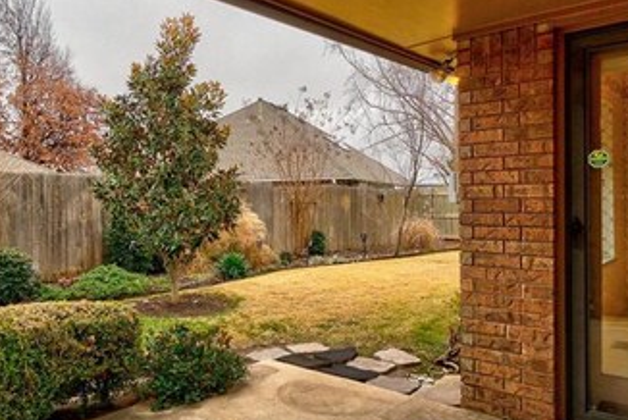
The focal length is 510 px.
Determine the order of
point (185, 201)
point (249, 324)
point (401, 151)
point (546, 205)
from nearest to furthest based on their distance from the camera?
point (546, 205) → point (249, 324) → point (185, 201) → point (401, 151)

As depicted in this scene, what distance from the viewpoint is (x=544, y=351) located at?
3.29m

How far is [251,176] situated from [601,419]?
53.4ft

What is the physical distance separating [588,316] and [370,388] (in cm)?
149

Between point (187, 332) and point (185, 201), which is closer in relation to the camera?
point (187, 332)

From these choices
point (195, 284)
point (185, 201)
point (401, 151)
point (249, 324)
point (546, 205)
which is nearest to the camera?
point (546, 205)

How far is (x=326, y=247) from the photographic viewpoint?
43.2ft

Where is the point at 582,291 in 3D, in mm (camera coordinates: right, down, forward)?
(1621, 506, 3340)

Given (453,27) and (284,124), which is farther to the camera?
(284,124)

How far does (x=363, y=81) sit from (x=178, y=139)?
8.75m

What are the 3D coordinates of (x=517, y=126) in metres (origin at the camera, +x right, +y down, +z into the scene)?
(1.26, -0.53, 3.42)

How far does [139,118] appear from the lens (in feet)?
23.3

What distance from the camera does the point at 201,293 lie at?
7.70 metres

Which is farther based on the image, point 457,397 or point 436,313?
point 436,313

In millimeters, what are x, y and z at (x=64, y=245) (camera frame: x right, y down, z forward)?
(-4413, 630, 8459)

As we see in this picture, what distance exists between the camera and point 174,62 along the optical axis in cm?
718

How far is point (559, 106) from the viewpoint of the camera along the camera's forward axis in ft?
11.0

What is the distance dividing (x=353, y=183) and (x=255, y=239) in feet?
21.4

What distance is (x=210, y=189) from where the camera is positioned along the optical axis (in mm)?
7257

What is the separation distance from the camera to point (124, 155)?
705 centimetres

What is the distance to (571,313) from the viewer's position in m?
3.36

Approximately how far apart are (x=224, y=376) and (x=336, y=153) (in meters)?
16.2

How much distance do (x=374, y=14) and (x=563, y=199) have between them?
164 centimetres
